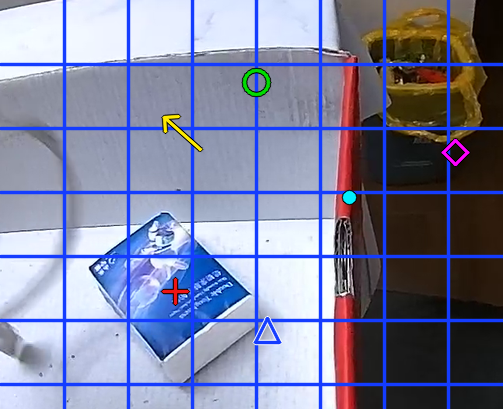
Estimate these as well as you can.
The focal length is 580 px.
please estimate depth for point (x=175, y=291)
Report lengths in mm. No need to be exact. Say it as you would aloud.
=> Two hundred sixty-seven millimetres.
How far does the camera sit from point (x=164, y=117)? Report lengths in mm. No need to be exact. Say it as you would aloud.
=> Two hundred seventy-eight millimetres.
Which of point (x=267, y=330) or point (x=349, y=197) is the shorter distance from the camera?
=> Point (x=349, y=197).
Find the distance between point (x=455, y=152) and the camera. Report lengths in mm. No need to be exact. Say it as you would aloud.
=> One thousand two hundred forty-six millimetres.
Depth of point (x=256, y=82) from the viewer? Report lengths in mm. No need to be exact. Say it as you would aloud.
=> Two hundred fifty-five millimetres.
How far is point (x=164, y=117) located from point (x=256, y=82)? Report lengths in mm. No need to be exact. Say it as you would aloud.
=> Fifty-one millimetres.
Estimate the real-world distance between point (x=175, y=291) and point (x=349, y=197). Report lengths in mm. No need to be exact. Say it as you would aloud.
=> One hundred twenty millimetres.
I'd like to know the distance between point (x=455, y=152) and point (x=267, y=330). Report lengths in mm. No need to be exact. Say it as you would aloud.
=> One thousand eighty-two millimetres.
